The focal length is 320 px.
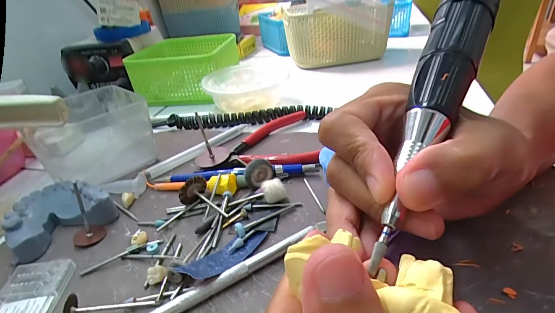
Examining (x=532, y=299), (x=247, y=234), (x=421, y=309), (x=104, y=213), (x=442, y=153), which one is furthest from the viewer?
(x=104, y=213)

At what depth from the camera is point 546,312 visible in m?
0.151

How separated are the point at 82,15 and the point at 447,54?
0.600 m

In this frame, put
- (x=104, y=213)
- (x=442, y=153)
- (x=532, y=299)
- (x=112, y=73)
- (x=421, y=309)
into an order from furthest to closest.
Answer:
(x=112, y=73)
(x=104, y=213)
(x=532, y=299)
(x=442, y=153)
(x=421, y=309)

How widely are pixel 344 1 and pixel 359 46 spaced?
71 millimetres

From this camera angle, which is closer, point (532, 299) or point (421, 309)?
point (421, 309)

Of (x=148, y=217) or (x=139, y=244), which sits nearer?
(x=139, y=244)

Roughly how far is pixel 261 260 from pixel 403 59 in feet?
1.472

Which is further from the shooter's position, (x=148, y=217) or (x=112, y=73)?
(x=112, y=73)

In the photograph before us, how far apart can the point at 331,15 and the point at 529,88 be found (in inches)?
11.09

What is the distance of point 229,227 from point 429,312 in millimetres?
156

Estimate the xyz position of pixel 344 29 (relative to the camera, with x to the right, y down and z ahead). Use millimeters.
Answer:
(98, -185, 470)

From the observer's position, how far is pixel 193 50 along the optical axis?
0.526 metres

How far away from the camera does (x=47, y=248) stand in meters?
0.223

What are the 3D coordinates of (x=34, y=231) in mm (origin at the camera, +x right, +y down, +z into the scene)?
(-166, 51, 218)

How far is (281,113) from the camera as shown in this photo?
36.0cm

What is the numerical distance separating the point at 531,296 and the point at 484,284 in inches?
0.80

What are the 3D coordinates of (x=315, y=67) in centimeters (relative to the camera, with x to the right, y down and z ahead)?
(6.1, -14.1, 50.8)

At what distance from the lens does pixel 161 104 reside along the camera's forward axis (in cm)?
43.6

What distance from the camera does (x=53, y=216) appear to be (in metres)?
0.239

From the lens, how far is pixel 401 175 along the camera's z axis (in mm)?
120

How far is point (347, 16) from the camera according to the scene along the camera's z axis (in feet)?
1.489

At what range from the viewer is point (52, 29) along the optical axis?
0.579 m
